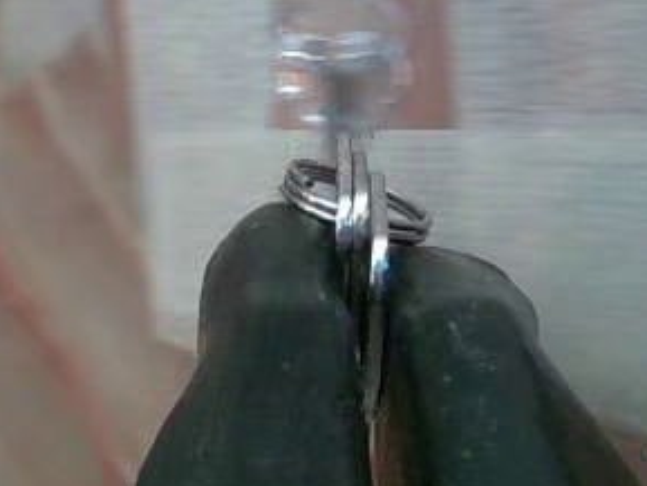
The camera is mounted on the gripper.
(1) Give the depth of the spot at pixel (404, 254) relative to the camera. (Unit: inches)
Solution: 4.0in.
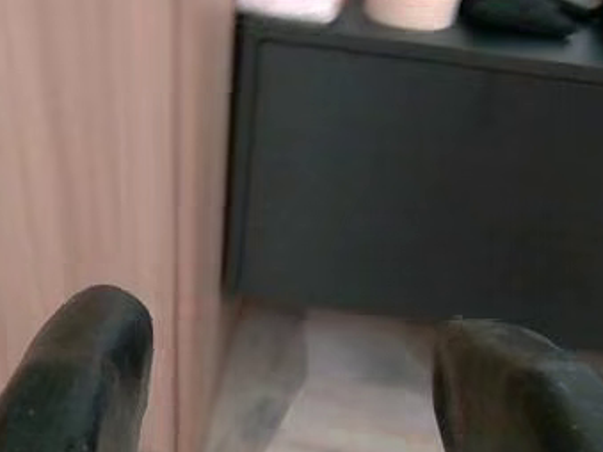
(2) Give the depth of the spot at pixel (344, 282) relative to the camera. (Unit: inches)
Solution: 34.1in.
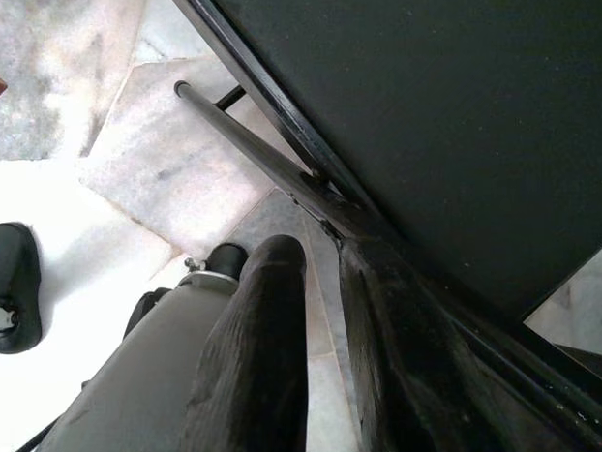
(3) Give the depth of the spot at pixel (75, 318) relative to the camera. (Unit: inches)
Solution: 24.8in.
